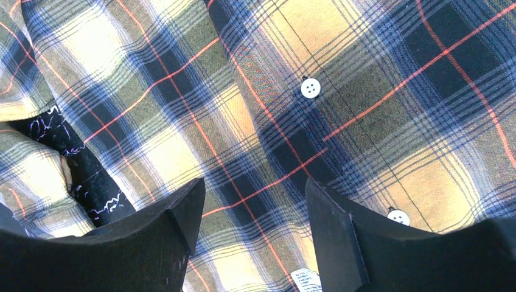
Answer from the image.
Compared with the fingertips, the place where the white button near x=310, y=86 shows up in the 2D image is higher.
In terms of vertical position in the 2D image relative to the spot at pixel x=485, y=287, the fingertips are further up.
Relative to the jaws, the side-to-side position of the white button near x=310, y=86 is 4 cm to the right.
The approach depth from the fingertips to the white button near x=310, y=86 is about 5 cm.
